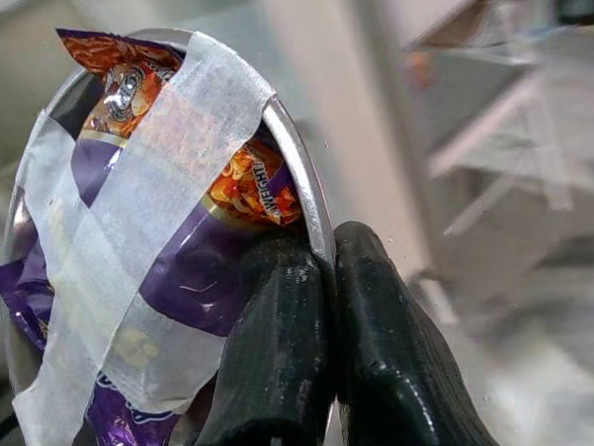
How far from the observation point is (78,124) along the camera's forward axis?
0.14m

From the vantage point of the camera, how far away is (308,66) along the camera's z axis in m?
0.39

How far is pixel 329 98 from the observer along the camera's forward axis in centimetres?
42.0

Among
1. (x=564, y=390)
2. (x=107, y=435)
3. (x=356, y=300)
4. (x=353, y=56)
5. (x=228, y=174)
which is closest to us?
(x=356, y=300)

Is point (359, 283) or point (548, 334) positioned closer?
point (359, 283)

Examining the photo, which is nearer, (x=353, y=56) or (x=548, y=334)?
(x=353, y=56)

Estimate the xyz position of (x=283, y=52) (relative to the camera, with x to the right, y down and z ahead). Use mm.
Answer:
(-13, -160, 371)

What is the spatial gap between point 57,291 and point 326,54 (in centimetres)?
34.3

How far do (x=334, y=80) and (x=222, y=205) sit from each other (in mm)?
353

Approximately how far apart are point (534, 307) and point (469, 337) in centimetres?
15.6

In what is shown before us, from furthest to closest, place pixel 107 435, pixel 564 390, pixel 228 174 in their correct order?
1. pixel 564 390
2. pixel 107 435
3. pixel 228 174

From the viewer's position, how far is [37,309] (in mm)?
152

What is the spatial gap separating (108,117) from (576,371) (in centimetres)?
97.7

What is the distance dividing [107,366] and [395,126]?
1.416ft

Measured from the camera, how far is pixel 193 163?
10.0 cm

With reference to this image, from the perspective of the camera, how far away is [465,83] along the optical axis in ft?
2.84

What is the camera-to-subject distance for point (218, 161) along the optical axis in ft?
0.31

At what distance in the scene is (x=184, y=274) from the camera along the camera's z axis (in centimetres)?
10.5

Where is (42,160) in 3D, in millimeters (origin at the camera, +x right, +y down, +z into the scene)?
(-98, -24, 151)

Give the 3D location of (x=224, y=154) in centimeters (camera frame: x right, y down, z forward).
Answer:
(-1.7, -1.6, 9.5)

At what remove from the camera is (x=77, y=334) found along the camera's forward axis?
0.13 meters

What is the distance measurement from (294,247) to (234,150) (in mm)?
28

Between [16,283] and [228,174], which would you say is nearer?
[228,174]
